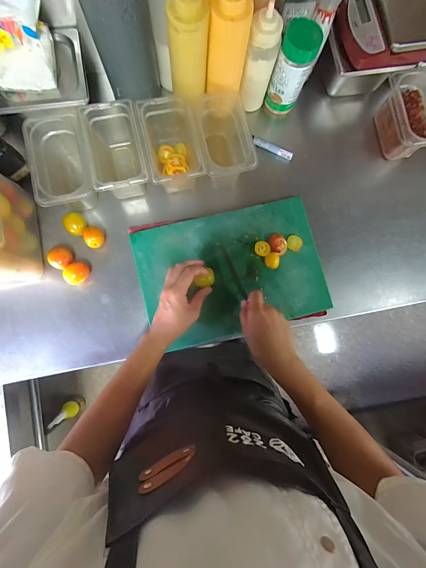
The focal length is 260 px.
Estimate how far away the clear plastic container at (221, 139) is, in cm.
57.8
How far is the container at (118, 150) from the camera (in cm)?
55.2
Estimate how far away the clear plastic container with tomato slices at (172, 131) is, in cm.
54.9
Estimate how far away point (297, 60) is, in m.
0.52
